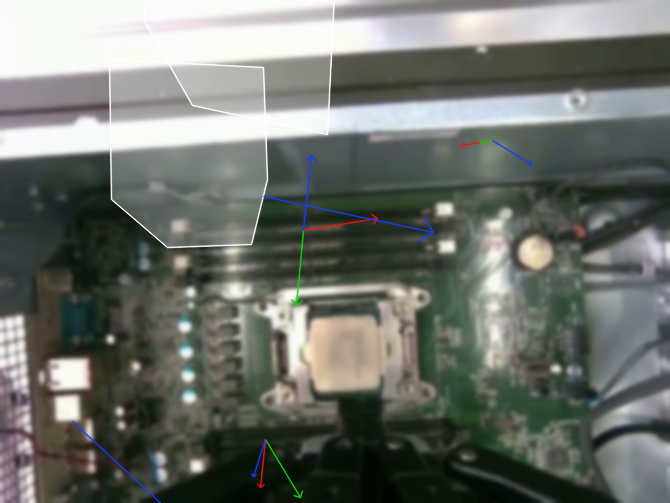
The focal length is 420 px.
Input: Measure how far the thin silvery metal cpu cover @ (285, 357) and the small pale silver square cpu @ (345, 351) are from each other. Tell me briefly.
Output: 3.6 centimeters
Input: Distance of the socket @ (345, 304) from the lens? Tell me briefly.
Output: Around 24.1 centimeters.
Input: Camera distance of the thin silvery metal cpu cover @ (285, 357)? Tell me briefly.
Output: 24.1 centimeters.
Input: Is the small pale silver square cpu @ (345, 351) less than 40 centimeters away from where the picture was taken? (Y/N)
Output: Y
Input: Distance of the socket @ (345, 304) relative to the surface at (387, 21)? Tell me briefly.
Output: Around 16.7 centimeters.
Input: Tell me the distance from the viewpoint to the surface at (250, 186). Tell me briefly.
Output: I'd estimate 22.5 centimeters.
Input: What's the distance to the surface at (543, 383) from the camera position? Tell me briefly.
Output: 23.7 centimeters or so.
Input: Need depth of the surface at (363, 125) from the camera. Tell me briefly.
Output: That's 9.7 centimeters.
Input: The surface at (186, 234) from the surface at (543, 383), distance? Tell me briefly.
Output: I'd say 22.1 centimeters.
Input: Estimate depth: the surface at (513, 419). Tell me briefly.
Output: Roughly 24.4 centimeters.
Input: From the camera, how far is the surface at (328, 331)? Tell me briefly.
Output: That's 23.7 centimeters.
